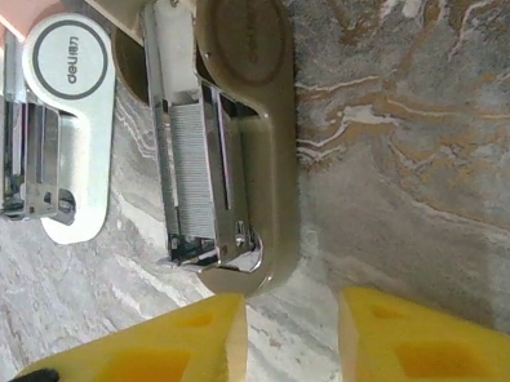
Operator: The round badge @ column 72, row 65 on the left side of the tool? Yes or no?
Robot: yes
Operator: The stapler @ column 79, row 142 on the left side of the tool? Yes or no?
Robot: yes
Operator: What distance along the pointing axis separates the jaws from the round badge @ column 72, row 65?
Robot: 5.9 centimetres
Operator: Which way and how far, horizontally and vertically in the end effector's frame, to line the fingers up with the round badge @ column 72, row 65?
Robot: left: 5.8 centimetres, then up: 2.9 centimetres
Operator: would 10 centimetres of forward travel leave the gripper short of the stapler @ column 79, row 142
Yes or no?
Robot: no
